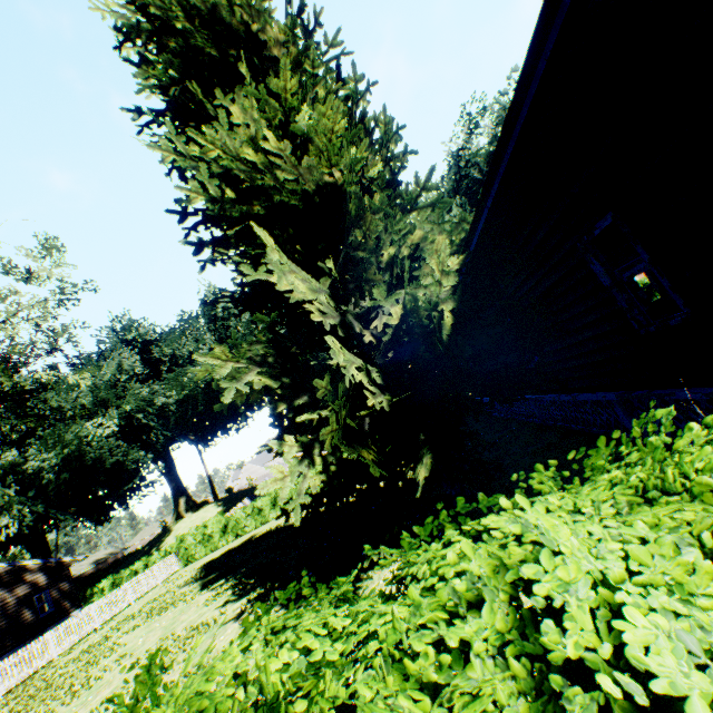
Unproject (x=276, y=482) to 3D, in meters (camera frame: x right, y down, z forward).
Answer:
(-1.42, 2.26, 6.36)

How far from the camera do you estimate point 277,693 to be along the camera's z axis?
1190 mm

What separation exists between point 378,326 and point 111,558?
87616 millimetres

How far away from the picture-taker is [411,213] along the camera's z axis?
8477 millimetres

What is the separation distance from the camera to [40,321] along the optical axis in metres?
21.9

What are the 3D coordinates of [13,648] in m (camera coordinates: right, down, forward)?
(-22.85, 19.51, 23.78)

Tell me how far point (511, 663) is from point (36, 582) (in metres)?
38.9

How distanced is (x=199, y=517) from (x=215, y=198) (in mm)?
50595

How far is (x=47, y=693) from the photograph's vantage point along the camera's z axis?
12.0 m

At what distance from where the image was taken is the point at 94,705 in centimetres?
869

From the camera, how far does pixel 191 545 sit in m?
27.4

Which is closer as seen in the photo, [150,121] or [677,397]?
[677,397]

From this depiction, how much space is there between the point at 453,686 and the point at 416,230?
25.5ft

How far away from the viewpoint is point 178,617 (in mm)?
12805

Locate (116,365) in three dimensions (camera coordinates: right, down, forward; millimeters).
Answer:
(-28558, 1126, 42406)

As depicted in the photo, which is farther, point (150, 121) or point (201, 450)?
point (201, 450)

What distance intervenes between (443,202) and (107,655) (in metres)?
18.3

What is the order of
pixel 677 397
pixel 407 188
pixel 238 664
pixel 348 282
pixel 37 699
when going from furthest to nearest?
pixel 37 699, pixel 407 188, pixel 348 282, pixel 677 397, pixel 238 664

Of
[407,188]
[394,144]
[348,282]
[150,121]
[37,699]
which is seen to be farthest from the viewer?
[37,699]

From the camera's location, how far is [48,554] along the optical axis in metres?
36.4

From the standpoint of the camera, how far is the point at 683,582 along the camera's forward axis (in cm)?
100

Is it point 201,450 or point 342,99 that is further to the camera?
point 201,450

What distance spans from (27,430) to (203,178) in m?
47.4
